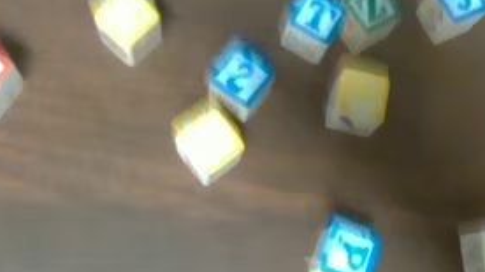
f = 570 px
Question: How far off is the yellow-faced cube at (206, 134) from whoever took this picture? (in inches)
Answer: 13.2 inches

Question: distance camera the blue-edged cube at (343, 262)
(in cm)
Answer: 32.6 centimetres

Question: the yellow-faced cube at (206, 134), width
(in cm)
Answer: 3.6 centimetres

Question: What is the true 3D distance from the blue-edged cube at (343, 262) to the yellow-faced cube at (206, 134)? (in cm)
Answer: 10.8 centimetres

